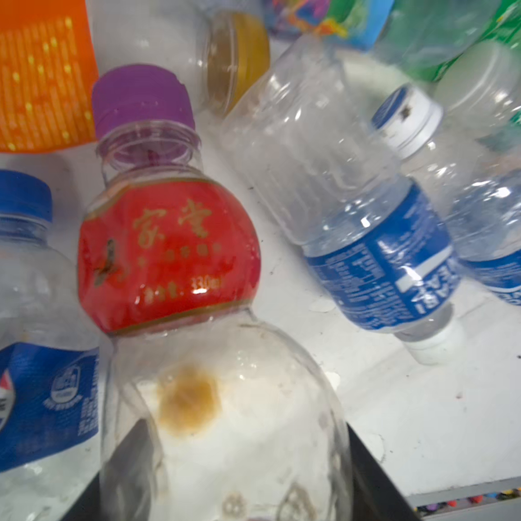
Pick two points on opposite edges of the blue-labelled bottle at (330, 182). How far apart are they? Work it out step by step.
True span ≈ 15.5 cm
Edges: (262, 77), (446, 361)
Apparent span = √((446 − 262)² + (361 − 77)²) = 338 px
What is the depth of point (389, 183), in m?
0.12
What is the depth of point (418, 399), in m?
0.21
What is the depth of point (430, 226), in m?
0.13
